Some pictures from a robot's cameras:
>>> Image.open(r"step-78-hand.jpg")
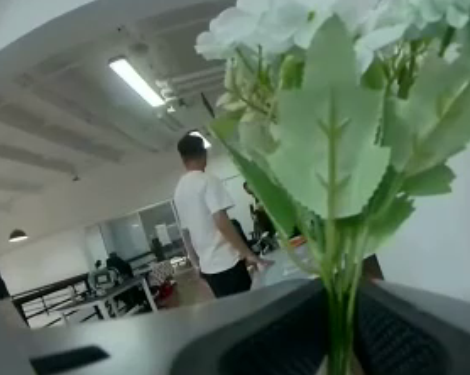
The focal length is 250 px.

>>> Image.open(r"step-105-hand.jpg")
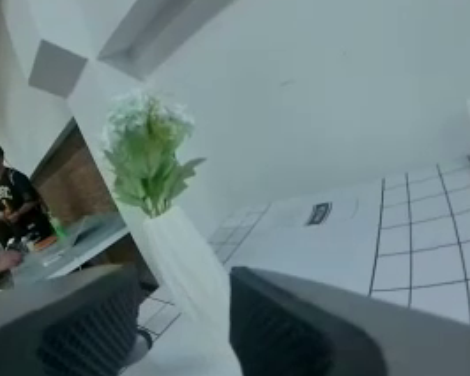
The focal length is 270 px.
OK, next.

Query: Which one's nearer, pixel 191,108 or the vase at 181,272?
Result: the vase at 181,272
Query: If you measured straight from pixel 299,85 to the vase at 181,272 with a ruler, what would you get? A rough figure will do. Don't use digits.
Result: fifty-nine centimetres
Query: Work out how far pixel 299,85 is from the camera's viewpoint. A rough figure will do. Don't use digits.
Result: sixty-nine centimetres
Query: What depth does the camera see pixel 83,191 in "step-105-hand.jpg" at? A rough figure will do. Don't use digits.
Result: two hundred seven centimetres
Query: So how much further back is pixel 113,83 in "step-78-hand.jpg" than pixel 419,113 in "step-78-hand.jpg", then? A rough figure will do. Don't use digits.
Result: three hundred thirty centimetres
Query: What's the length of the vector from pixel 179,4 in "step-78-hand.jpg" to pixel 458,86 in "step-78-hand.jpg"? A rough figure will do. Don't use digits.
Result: one hundred forty-nine centimetres
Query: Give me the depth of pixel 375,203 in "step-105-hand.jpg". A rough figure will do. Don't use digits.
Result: fifty-two centimetres
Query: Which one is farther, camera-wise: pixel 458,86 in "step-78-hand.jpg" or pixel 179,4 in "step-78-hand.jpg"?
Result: pixel 179,4 in "step-78-hand.jpg"
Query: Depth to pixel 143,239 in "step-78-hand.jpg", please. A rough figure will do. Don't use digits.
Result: five hundred seventy-five centimetres
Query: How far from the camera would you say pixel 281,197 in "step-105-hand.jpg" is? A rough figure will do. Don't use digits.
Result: ninety centimetres
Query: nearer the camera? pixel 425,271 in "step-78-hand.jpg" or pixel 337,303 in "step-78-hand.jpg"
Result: pixel 337,303 in "step-78-hand.jpg"
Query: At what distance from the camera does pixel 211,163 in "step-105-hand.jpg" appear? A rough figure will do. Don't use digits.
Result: one hundred one centimetres
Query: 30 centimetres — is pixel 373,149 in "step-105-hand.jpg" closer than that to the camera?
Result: no
